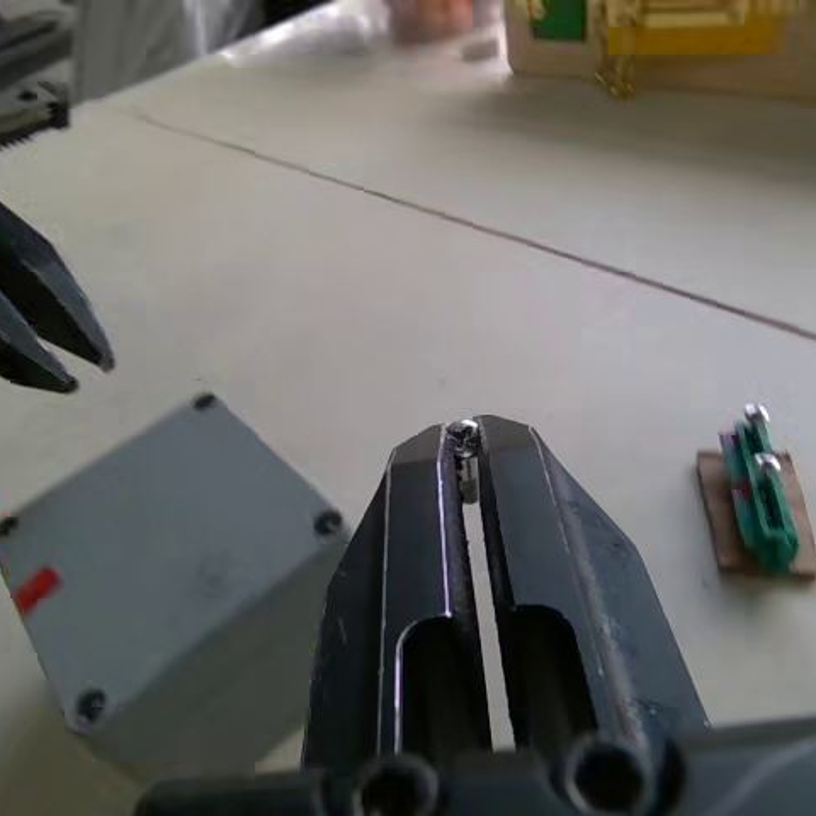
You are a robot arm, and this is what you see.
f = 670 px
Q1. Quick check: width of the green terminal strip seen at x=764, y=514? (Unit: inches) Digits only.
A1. 0.5

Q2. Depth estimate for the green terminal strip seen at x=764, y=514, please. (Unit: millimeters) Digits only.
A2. 172

